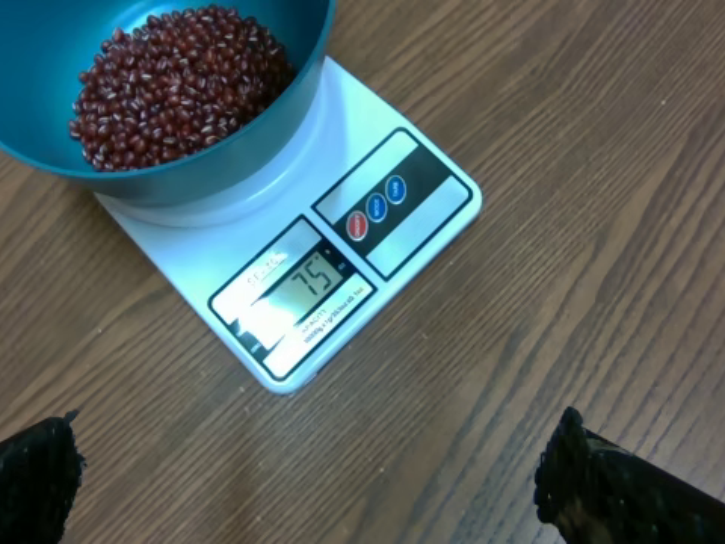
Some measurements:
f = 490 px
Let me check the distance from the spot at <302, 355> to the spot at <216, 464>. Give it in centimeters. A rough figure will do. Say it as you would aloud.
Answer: seven centimetres
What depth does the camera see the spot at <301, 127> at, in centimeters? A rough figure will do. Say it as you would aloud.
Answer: twenty-four centimetres
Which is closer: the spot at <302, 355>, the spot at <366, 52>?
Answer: the spot at <302, 355>
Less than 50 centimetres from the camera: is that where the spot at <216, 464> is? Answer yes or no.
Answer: yes
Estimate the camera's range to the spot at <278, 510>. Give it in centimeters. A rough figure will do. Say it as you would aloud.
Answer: twenty-three centimetres
